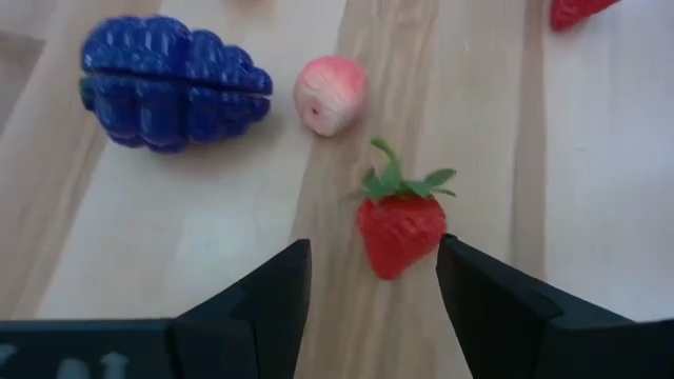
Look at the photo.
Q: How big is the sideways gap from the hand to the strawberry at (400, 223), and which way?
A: 0.4 inches to the right
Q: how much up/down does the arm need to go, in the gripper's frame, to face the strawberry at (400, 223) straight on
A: 0.3 inches up
